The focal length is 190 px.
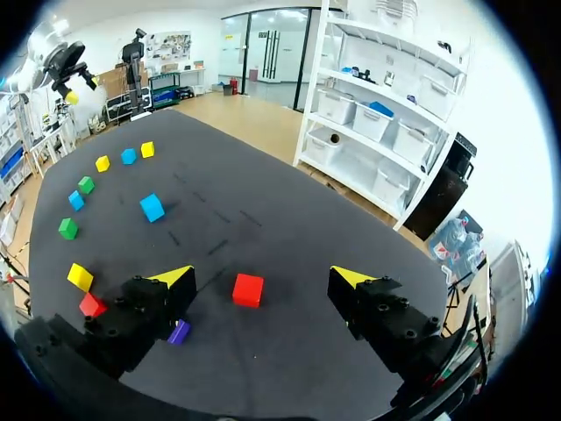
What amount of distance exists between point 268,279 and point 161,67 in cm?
378.3

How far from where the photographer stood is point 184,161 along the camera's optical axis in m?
0.396

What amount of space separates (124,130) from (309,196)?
73.7 centimetres

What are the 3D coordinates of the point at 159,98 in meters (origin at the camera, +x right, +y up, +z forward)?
(-1.921, 1.853, 2.437)

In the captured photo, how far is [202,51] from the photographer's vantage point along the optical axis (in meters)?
2.603

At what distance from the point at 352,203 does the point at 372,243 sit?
9.7 centimetres

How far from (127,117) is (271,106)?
2.609 m

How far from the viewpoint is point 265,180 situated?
374mm

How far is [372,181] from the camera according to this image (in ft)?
4.688

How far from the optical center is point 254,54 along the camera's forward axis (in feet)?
8.947

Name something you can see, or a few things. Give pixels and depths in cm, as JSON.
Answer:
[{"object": "red cube", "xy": [247, 289], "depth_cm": 18.7}]

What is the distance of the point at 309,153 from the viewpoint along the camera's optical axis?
5.110 feet

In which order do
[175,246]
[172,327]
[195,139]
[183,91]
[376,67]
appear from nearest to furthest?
1. [172,327]
2. [175,246]
3. [195,139]
4. [376,67]
5. [183,91]

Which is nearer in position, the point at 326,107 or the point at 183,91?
the point at 326,107

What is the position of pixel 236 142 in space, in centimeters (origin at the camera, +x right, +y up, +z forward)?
(-8.9, 16.8, 48.0)

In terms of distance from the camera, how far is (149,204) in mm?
255

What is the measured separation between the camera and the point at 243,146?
46.7 centimetres

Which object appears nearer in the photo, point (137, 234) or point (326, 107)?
point (137, 234)
